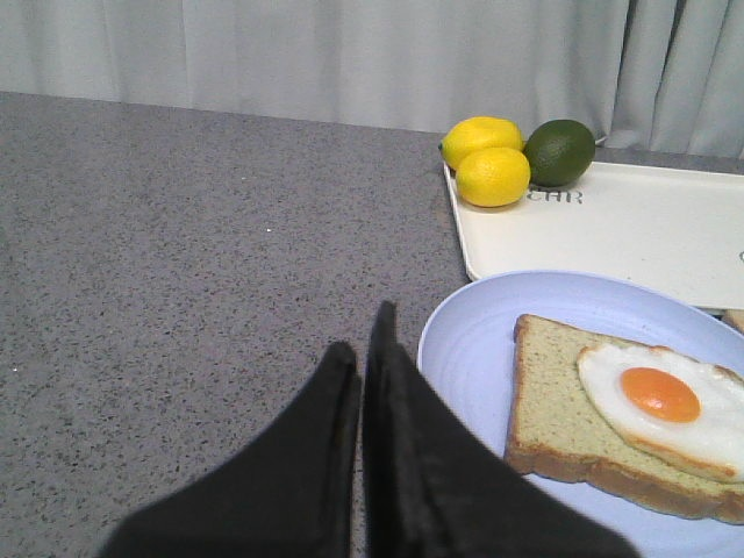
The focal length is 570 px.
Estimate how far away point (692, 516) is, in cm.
28.1
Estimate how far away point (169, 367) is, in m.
0.343
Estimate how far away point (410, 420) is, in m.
0.086
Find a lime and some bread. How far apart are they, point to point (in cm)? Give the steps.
Lime: at (559, 150), depth ≈ 57.1 cm
Bread: at (559, 438), depth ≈ 29.3 cm
Offset across the image ≈ 21.7 cm
Depth offset = 57.1 − 29.3 = 27.8 cm
Distance = √(offset across the image² + depth offset²) = √(21.7² + 27.8²) = 35.3 cm
